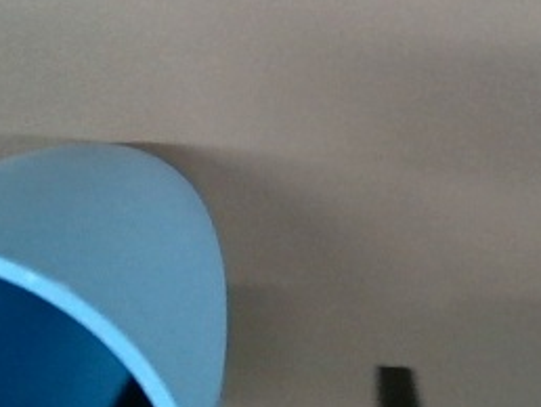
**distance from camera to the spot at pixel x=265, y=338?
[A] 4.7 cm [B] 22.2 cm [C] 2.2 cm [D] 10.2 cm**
B

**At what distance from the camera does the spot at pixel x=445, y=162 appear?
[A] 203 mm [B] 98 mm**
A

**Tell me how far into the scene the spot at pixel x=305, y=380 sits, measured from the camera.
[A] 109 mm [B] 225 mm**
B

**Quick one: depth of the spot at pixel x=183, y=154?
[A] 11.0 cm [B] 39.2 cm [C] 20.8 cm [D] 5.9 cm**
C

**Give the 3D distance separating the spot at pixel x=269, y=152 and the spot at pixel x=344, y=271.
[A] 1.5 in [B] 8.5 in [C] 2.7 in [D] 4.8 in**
A

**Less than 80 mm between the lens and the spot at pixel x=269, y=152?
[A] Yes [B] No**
B

